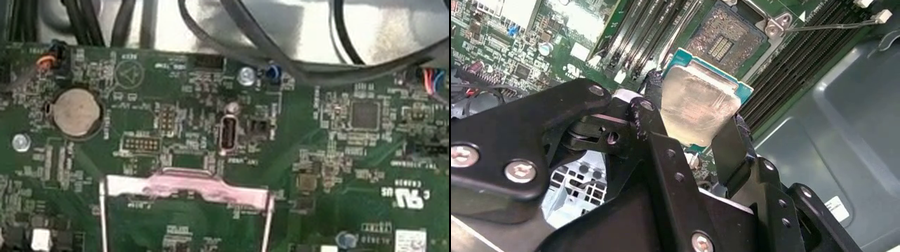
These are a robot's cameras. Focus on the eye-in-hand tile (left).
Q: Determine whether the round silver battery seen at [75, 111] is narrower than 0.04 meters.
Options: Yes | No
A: Yes
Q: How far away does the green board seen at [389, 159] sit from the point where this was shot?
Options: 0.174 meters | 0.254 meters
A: 0.254 meters
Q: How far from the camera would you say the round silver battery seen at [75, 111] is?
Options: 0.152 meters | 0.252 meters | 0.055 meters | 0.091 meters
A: 0.252 meters
